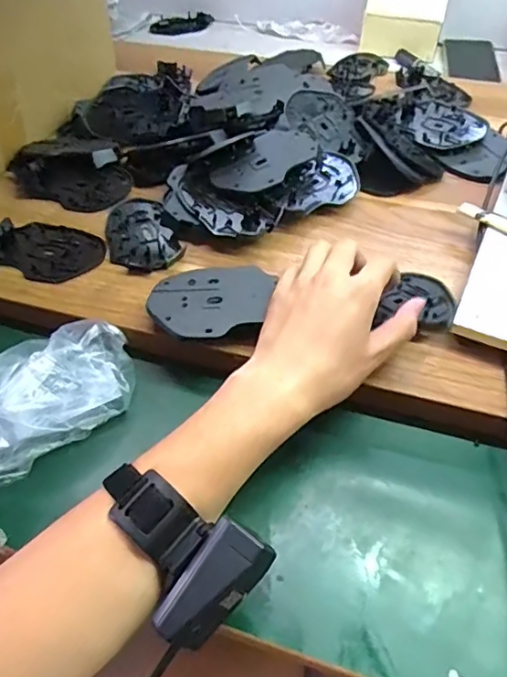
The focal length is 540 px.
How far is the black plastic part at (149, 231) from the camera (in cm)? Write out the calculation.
Opposite edges: (107, 247), (184, 247)
Actual size ≈ 7.5 cm
Size in pixels = 184 - 107 = 77 px
Depth = focal length × actual size / size in pixels = 540 × 7.5 / 77 = 52.6 cm
